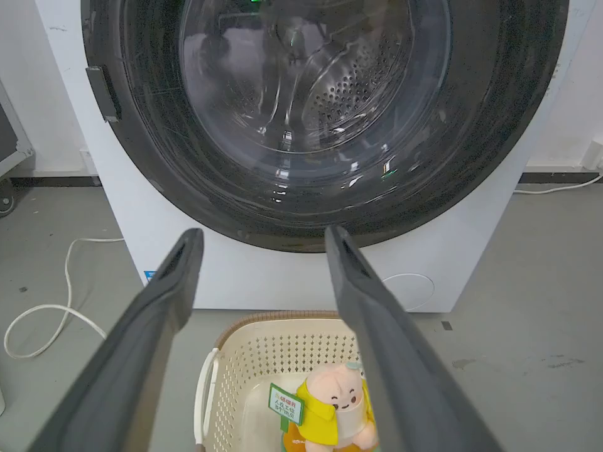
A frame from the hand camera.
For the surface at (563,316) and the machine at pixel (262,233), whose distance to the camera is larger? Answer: surface at (563,316)
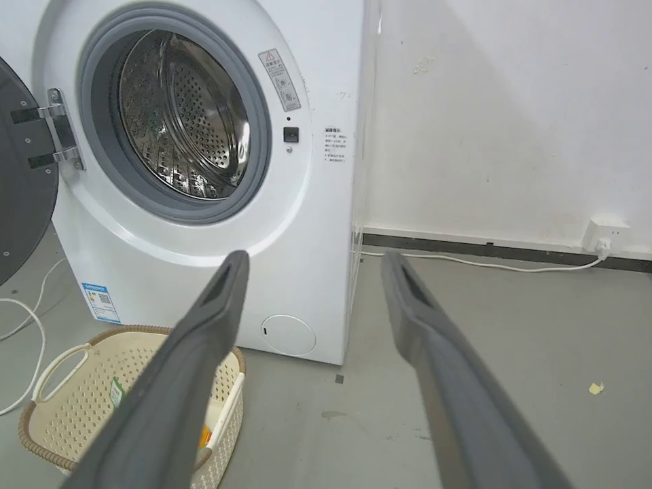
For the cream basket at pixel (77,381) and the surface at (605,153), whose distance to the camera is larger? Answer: surface at (605,153)
